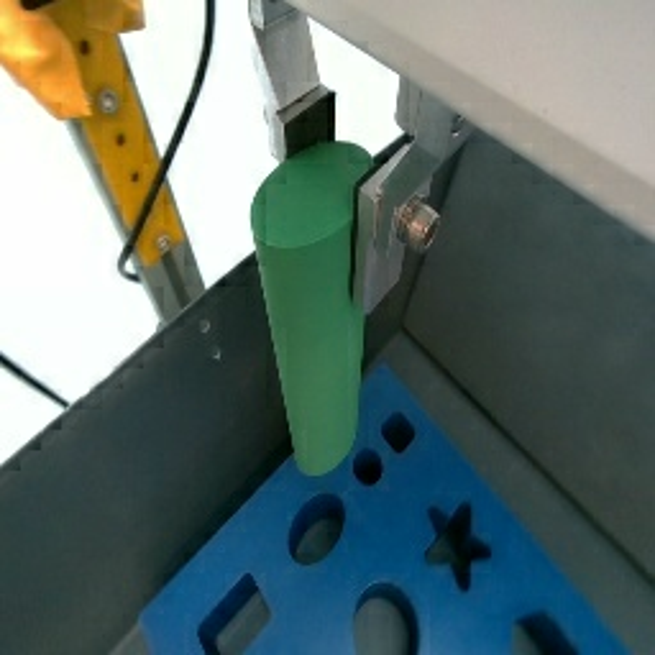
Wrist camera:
Q: How far is it from the spot at <569, 277> over to the spot at <308, 523> in inches? Reply in plain English.
A: That's roughly 10 inches.
Q: Is it more than 21 inches from the camera to the spot at <308, 523>? True or false?
A: false
Q: Need the farther of the spot at <415, 321> and the spot at <569, 277> from the camera. Reply in plain English.
A: The spot at <415, 321>.
Q: Could you check which is nearer to the camera, the spot at <512, 205> or the spot at <188, 479>? Reply in plain English.
A: The spot at <188, 479> is nearer the lens.
Q: the camera and the spot at <510, 254> more than 20 inches apart? True or false?
A: false
Q: what depth is the spot at <492, 479> at
(in inches) Reply in plain English.
A: That's 14 inches.
